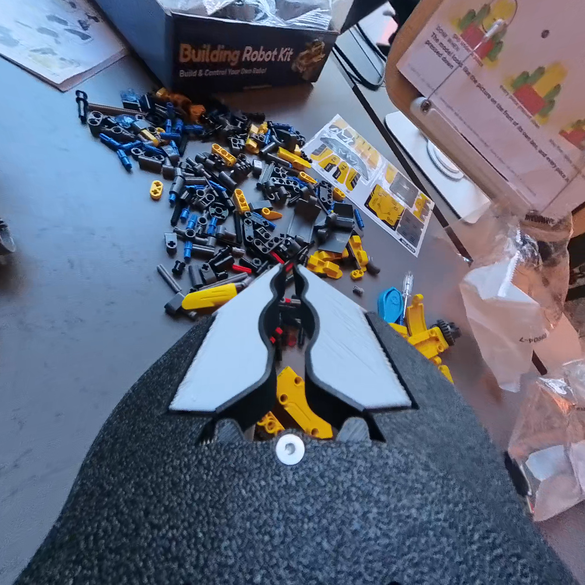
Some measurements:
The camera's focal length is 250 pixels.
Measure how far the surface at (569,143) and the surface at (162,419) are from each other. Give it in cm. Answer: Around 46.2 cm
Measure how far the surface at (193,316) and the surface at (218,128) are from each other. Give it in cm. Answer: Around 18.4 cm
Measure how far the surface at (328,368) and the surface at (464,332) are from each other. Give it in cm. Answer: Around 28.8 cm
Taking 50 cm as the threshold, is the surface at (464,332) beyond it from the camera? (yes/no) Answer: No
